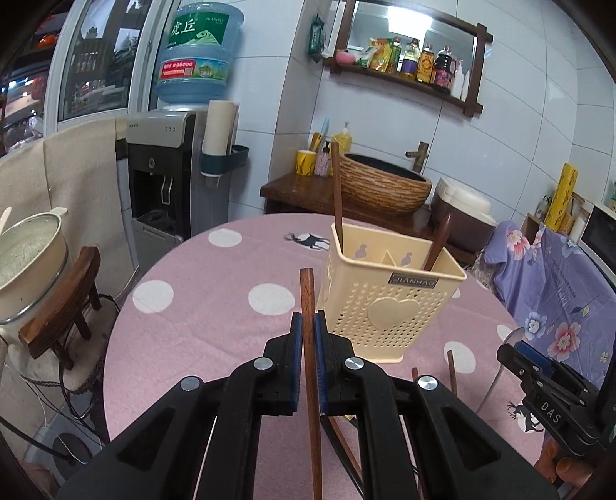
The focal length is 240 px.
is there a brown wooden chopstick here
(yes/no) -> Yes
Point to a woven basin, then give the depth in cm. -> [385, 185], 69.1 centimeters
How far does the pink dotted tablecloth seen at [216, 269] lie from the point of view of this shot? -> Around 37.8 centimeters
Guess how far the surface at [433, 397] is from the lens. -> Around 5.8 centimeters
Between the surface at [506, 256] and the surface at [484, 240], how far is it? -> Around 10.0 centimeters
